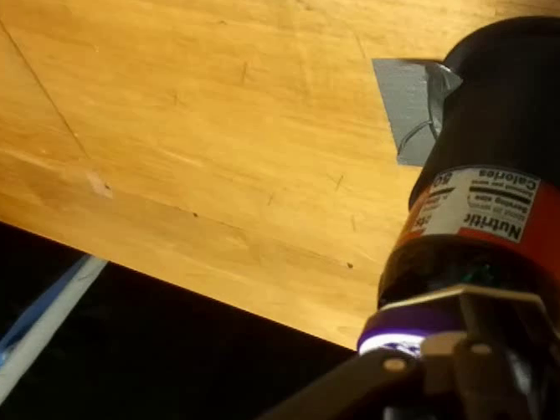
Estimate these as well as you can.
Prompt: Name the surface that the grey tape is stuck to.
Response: The wooden surface.

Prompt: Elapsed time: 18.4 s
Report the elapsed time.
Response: The elapsed time is 18.4 s.

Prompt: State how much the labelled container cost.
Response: The photo can't show what the container cost.

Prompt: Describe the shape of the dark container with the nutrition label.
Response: It is roughly cylindrical.

Prompt: Based on this photo, what's the distance between the black cup-like holder near x=547, y=99 and the jar near x=557, y=237? Use centimeters. Reply in plain English.
Response: approx 6.1 cm

Prompt: Guess how far point x=285, y=149 is from the lens. Use centimeters. Reply in plain English.
Response: The camera is 38.5 cm from point x=285, y=149.

